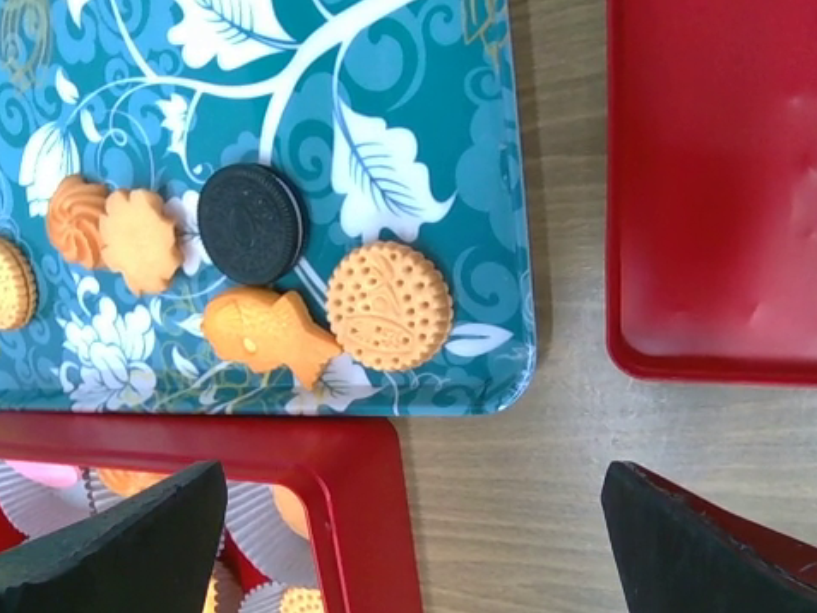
Relative to the tray at (x=374, y=93), the gripper is on the right.
to line up with the gripper, the red box at (x=343, y=464) should go in the frame to the right.
The red box at (x=343, y=464) is the target; the vertical direction the tray at (x=374, y=93) needs to travel in the image is down.
